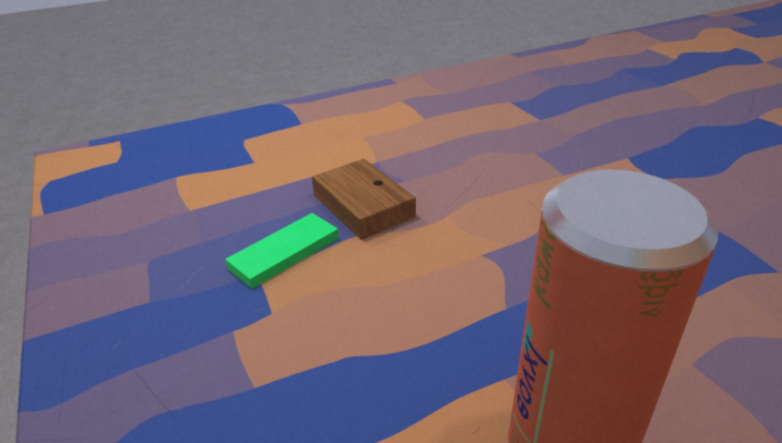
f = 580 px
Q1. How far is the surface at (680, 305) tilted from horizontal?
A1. 89°

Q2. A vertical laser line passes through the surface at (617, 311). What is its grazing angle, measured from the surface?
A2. 0°

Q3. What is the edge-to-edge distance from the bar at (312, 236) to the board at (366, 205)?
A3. 0.011 m

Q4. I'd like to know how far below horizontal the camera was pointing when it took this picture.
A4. 35°

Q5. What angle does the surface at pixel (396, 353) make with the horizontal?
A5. 0°

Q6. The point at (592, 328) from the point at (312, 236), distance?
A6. 0.235 m

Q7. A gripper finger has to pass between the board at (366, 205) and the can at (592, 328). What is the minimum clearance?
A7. 0.163 m

